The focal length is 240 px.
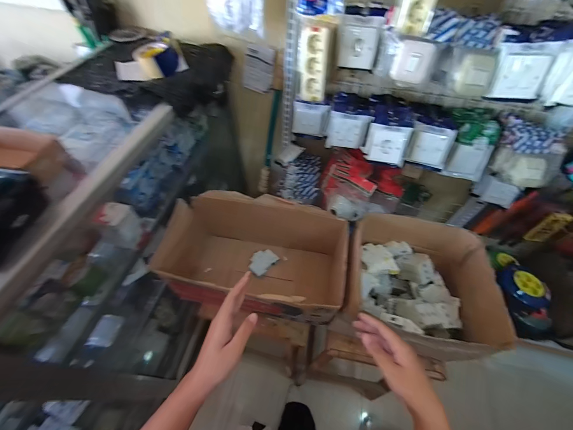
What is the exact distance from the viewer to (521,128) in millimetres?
738

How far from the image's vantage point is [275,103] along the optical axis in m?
0.961

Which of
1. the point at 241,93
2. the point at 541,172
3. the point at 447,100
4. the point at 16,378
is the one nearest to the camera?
the point at 16,378

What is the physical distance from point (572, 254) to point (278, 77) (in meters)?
1.604

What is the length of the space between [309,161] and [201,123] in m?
0.454

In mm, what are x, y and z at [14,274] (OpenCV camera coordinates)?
(-400, 88, 360)

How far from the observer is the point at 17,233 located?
1.276 feet

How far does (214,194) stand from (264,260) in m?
0.252

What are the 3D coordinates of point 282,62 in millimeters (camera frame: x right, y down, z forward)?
(-13, -524, 841)

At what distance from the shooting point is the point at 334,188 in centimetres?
94.5

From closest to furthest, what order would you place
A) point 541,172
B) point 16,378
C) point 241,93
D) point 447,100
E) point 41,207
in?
point 41,207 → point 16,378 → point 541,172 → point 447,100 → point 241,93

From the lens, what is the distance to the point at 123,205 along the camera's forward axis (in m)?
0.601

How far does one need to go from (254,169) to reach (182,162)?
0.549 meters

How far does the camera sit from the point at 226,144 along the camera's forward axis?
116.8cm

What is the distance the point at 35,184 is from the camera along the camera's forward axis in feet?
1.249

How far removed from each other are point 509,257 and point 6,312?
6.371 ft

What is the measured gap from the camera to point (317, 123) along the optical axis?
827 millimetres

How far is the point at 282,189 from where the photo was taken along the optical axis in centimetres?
95.2

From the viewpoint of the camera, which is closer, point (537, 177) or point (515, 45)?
point (515, 45)

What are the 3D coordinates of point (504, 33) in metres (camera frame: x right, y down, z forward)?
(0.488, -0.406, 0.548)

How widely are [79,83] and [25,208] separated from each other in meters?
0.498

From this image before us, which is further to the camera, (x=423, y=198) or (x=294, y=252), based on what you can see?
(x=423, y=198)

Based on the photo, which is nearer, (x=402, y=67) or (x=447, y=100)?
(x=402, y=67)
